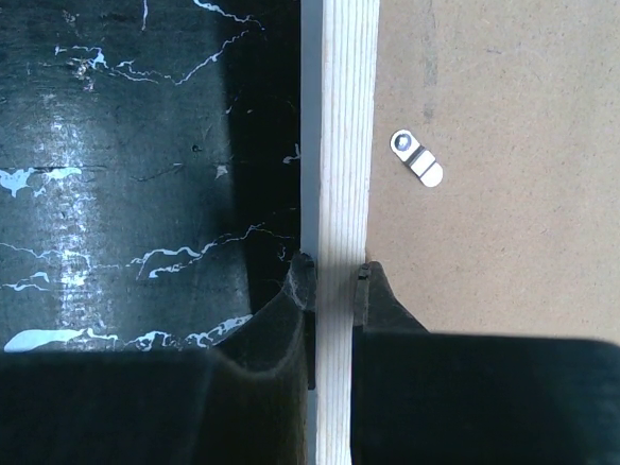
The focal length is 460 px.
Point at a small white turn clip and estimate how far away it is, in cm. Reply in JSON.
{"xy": [415, 156], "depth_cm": 18.6}
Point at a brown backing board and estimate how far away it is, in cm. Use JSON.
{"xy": [597, 80], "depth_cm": 19.8}
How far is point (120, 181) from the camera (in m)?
0.18
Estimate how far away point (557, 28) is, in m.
0.18
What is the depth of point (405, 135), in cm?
18.2
